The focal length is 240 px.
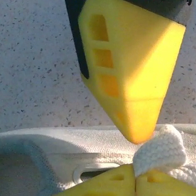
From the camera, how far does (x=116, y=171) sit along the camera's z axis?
84 mm

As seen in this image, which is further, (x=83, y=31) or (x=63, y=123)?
(x=63, y=123)

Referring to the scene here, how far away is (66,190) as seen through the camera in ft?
0.24

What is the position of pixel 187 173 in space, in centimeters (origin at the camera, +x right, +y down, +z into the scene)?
(3.1, 2.6, 8.1)

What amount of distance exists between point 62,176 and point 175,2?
9.4cm

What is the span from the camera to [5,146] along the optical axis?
0.14 meters

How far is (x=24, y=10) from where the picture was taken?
0.28 metres

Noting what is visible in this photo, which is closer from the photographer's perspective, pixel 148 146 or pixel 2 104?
pixel 148 146

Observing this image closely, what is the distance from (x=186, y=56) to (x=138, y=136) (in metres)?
0.13

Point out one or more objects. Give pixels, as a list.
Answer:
- pale flat lace [162,152]

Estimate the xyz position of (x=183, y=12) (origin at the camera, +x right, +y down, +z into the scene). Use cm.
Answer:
(4.2, -4.2, 11.4)

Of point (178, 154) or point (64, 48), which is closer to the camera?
point (178, 154)

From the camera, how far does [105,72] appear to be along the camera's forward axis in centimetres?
9.7

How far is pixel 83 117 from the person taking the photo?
0.703 ft

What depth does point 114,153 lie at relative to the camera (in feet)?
0.40

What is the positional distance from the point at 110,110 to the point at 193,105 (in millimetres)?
108

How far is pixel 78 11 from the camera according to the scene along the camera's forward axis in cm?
9.4

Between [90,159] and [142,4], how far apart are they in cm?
7.4
